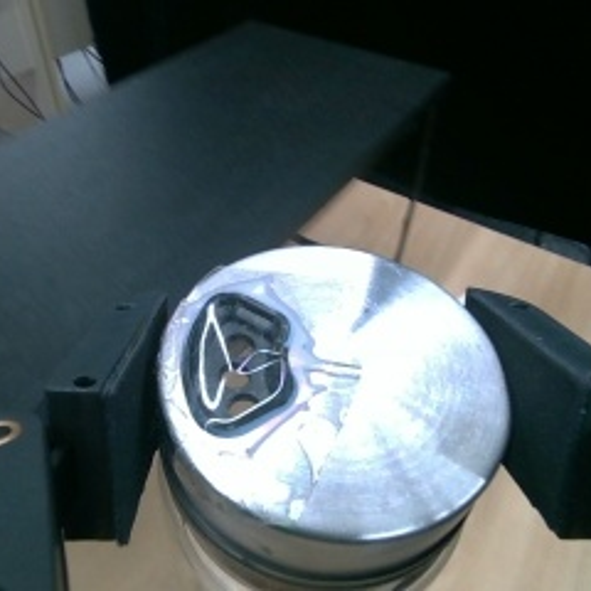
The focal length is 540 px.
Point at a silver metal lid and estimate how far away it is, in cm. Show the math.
Location: (336, 395)
Edge pixels: (163, 418), (508, 418)
Span in the image = 508 - 163 = 345 px
Actual span ≈ 5.0 cm
Distance from the camera = focal length × actual span / span in the image = 540 × 5.0 / 345 = 7.8 cm
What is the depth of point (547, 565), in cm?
44.7
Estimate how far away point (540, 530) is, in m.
0.47
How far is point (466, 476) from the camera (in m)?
0.07
